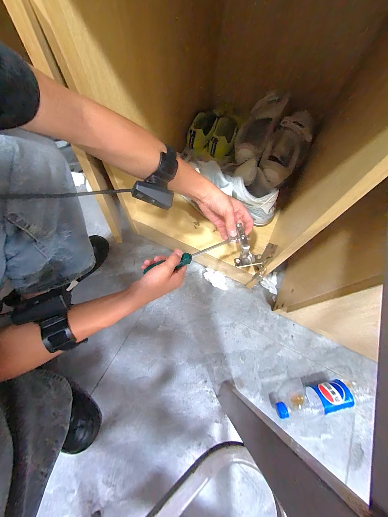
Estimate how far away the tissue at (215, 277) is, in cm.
59.0
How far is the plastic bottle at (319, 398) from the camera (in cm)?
45.0
